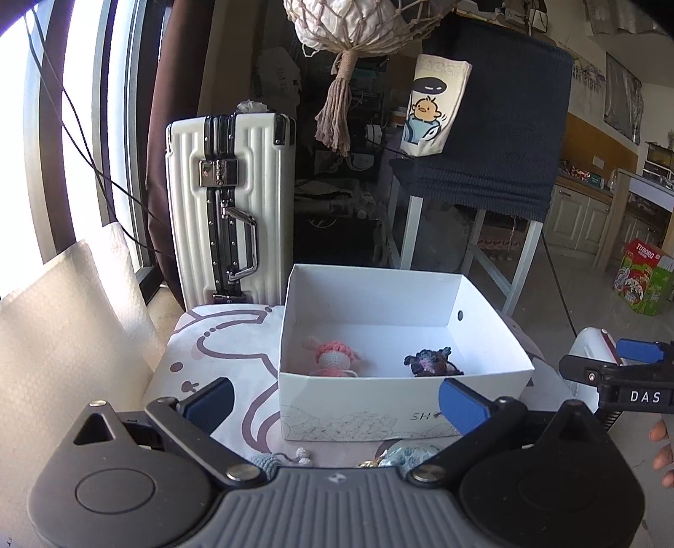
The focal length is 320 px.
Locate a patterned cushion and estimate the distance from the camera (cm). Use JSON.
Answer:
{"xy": [219, 358], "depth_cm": 48.0}

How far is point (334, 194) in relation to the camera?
1015 millimetres

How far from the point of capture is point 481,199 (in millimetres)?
627

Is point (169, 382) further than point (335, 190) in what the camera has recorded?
No

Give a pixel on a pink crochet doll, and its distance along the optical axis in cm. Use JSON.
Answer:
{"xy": [335, 356], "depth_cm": 43.5}

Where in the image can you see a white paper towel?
[63,346]

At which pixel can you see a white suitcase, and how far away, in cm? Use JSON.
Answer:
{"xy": [228, 207], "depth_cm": 51.4}

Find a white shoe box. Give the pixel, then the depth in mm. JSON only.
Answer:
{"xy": [497, 333], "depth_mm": 422}

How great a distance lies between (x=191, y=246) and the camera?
22.03 inches

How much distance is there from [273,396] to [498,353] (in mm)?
331

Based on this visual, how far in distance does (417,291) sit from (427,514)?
526 mm

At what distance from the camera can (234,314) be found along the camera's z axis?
0.572 m

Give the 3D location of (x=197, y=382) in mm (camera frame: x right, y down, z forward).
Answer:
(-209, 113, 433)

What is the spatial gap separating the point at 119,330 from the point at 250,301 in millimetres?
283

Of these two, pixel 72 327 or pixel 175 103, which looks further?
pixel 175 103

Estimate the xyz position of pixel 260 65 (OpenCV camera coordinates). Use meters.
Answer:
(-0.299, -0.948, 0.939)

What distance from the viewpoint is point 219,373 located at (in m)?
0.453

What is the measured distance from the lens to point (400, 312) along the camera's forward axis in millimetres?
574

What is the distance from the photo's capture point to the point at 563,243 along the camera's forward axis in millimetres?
1603

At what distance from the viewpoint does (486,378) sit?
0.317 m

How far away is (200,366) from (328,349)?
0.208 m

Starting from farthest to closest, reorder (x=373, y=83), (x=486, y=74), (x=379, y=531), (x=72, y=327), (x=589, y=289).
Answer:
(x=589, y=289), (x=373, y=83), (x=486, y=74), (x=72, y=327), (x=379, y=531)
